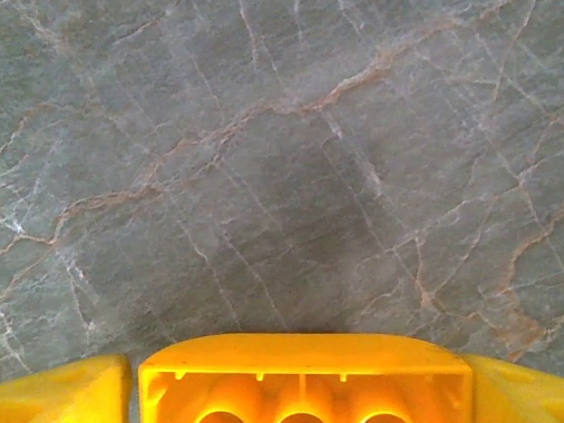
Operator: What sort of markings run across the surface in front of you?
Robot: Thin, branching, crack-like veins run across it, some pale and some rusty brown.
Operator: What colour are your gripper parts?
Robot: They are bright yellow-orange.
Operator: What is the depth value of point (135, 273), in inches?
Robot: 4.2
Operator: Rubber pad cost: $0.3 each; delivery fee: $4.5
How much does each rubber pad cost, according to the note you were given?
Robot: $0.3 each
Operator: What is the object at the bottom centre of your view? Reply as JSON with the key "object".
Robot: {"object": "part of the gripper"}
